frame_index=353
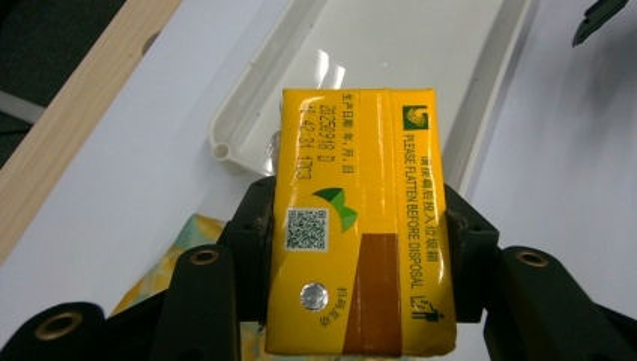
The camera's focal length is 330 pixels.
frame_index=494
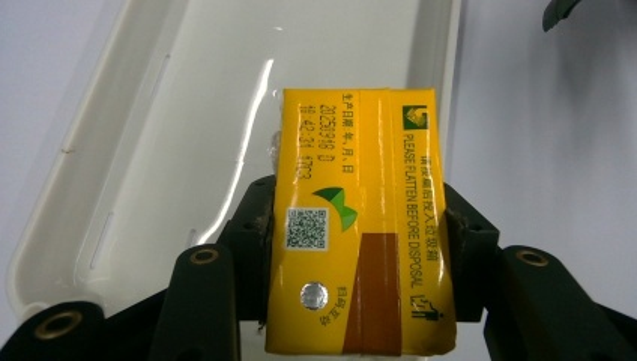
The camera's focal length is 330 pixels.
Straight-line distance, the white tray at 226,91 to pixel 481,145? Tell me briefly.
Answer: They're about 17.4 cm apart.
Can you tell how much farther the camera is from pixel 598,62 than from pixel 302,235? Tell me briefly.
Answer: It's 14.4 cm farther away.
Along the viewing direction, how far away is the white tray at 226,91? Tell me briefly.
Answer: Depth: 22.4 cm.
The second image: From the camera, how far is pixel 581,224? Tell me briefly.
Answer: Somewhere near 19.6 cm.
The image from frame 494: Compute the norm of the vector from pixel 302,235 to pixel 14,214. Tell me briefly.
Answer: My estimate is 23.3 cm.
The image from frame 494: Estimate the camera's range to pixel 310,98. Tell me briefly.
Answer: Its depth is about 8.9 cm.
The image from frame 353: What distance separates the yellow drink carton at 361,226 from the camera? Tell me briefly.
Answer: The camera is 7.8 cm from the yellow drink carton at 361,226.
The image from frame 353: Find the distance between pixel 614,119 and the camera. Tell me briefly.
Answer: The depth is 28.6 cm.
